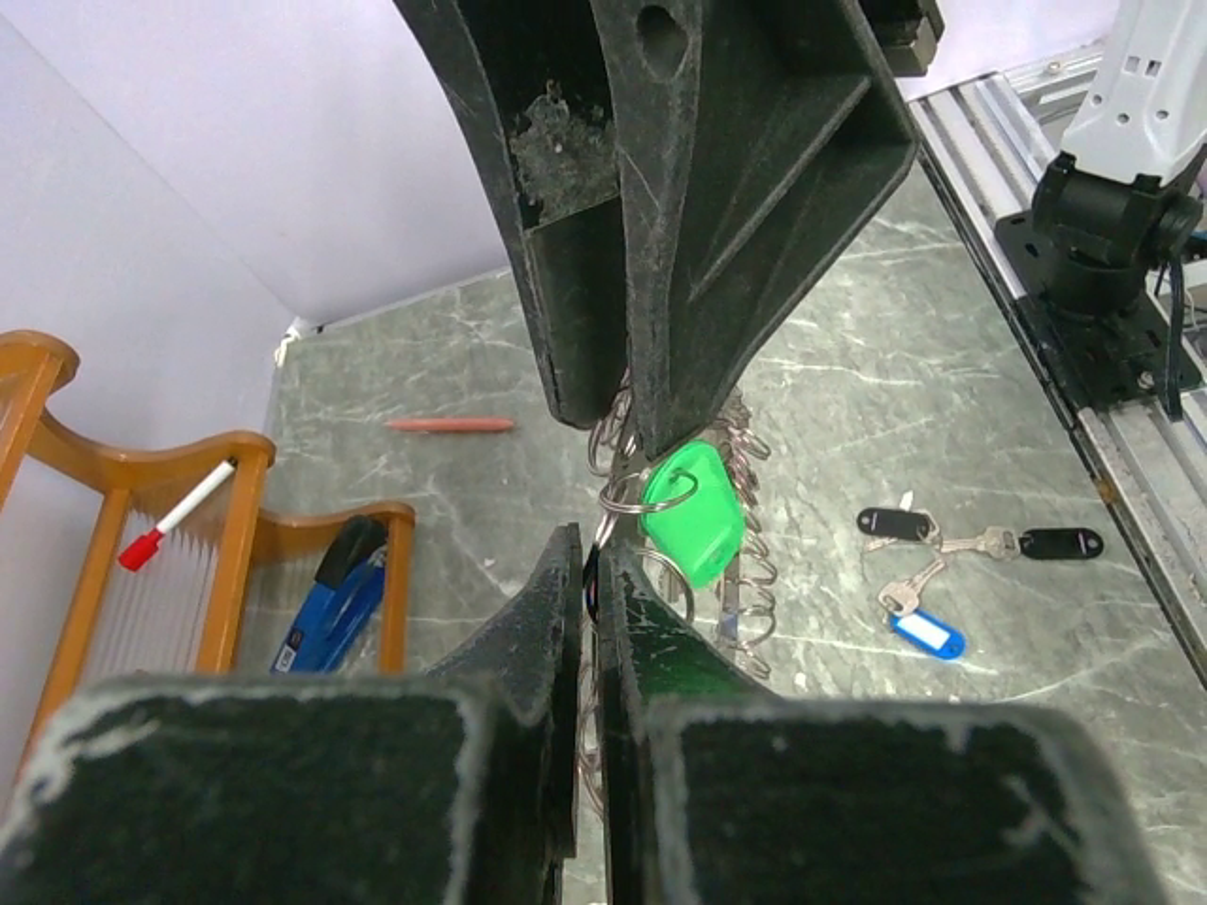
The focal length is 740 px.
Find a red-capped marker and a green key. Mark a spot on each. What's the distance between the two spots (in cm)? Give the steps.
Red-capped marker: at (198, 489), depth ~ 53.3 cm
Green key: at (693, 511), depth ~ 15.1 cm
Gap across the image ~ 31.1 cm
Depth gap = 53.3 - 15.1 = 38.2 cm
Straight-line distance = sqrt(gap across the image**2 + depth gap**2) = sqrt(31.1**2 + 38.2**2) = 49.3 cm
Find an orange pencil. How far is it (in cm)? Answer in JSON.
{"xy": [449, 427], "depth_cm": 70.5}
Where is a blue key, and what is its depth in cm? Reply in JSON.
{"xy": [926, 636], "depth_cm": 47.8}
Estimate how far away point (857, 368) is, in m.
0.603
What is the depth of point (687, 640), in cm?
9.2
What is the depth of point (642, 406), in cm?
14.1
